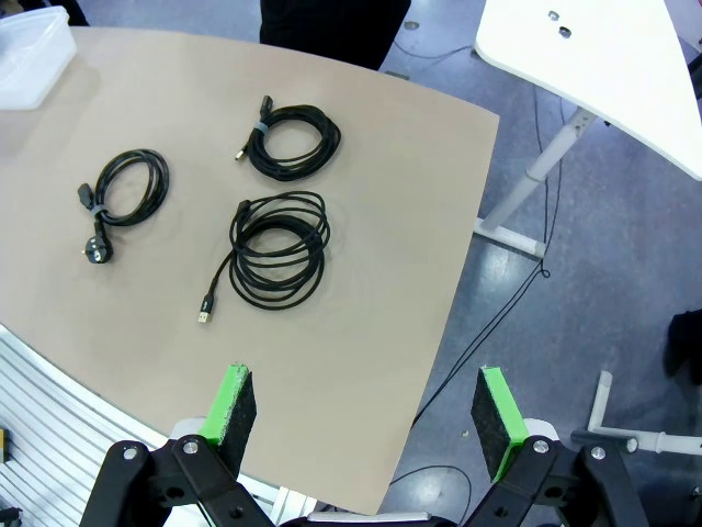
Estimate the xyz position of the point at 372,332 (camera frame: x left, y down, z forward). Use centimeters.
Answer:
(-2.4, 7.0, 47.3)

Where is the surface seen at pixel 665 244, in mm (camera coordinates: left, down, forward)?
(-1536, -144, 1508)

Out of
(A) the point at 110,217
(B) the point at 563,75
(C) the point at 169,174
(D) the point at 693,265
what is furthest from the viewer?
(D) the point at 693,265

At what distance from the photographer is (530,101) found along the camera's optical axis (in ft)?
5.52

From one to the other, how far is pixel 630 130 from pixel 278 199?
2.197 feet

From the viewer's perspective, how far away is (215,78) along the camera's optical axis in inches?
22.38

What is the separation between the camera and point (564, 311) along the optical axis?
141.4 cm

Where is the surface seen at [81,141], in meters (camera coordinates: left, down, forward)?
(0.459, -0.225, 0.535)

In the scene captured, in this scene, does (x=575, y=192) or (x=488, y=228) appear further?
(x=575, y=192)

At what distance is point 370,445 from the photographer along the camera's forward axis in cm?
43.6

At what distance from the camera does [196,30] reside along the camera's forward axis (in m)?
1.76

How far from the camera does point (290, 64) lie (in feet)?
1.90

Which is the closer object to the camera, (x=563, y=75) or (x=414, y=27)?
(x=563, y=75)

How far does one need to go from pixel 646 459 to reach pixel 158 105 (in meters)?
2.07

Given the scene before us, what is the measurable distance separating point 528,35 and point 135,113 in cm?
75.0

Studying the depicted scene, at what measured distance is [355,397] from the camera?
45.1 cm

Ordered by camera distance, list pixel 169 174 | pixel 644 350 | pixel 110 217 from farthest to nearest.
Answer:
pixel 644 350
pixel 169 174
pixel 110 217

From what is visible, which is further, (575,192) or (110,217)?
(575,192)

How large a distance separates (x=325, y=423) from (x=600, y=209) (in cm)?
166.4

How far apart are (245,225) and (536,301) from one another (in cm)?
127.0

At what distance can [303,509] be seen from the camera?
0.54 meters

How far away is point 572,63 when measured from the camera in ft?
2.07

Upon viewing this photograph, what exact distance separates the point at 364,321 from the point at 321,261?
89mm
